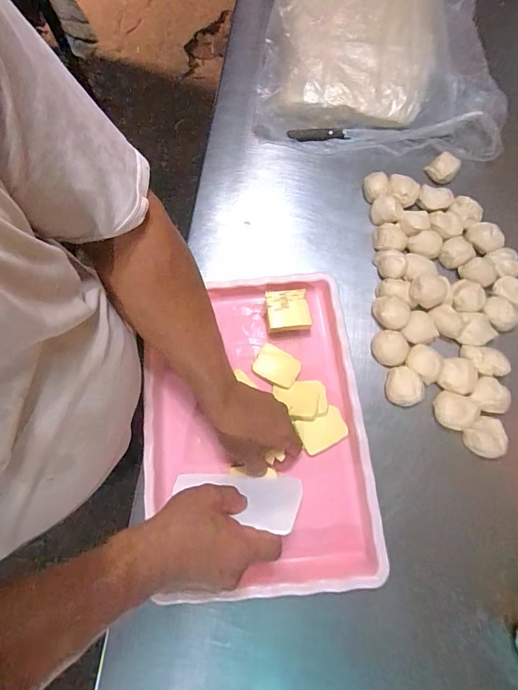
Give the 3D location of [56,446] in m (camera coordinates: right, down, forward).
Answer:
(-0.154, 0.071, 0.298)

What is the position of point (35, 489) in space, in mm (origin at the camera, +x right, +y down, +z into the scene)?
(-166, 100, 295)

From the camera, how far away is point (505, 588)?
535mm

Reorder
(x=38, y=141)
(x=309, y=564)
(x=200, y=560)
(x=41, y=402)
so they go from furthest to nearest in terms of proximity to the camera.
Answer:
1. (x=309, y=564)
2. (x=200, y=560)
3. (x=41, y=402)
4. (x=38, y=141)

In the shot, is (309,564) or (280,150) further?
(280,150)

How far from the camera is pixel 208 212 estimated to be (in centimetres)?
57.9

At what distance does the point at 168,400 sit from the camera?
52.0 centimetres

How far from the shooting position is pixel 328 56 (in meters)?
0.563

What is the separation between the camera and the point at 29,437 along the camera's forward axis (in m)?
0.273

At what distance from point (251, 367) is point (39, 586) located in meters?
0.307

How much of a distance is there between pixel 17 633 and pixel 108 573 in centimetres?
7.0

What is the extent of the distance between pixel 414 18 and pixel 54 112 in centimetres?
69.5

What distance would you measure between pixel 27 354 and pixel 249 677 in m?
0.488

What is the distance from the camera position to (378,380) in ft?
1.822

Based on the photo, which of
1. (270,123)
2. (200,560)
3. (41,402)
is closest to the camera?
(41,402)

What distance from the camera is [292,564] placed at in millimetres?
507

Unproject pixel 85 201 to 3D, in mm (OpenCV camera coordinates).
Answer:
(-121, -103, 239)

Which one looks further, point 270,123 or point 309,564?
point 270,123

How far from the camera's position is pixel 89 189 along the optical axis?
0.233 m

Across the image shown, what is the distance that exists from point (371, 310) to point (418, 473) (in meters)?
0.217

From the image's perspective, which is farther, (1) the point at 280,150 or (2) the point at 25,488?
(1) the point at 280,150

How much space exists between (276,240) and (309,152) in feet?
0.558

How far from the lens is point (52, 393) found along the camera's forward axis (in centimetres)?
28.0
